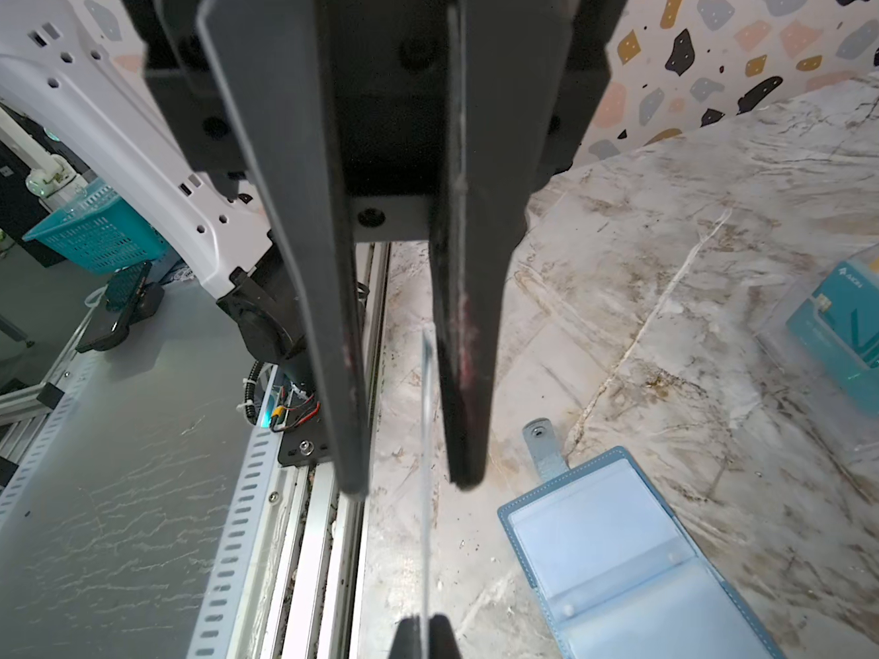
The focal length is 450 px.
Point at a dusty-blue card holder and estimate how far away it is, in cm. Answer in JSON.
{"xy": [652, 613], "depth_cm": 25.9}
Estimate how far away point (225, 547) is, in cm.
39.7
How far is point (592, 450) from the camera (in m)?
0.338
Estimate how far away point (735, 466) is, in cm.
29.8
